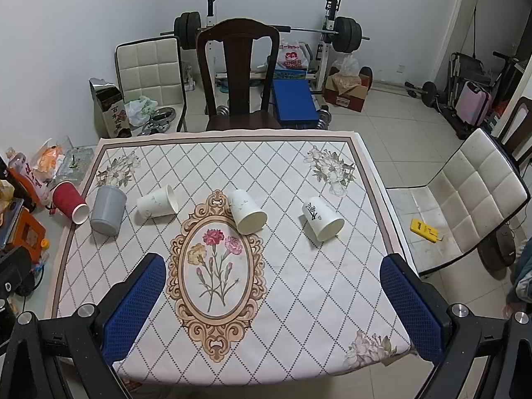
### If a scanner bar swept this photo starting at its right side, which would it pass over sooner, the white paper cup at (250, 219) or the grey cup at (109, 200)?
the white paper cup

### When passing the grey cup at (109, 200) over to the white paper cup at (250, 219), does the object travel rightward in the photo?
yes

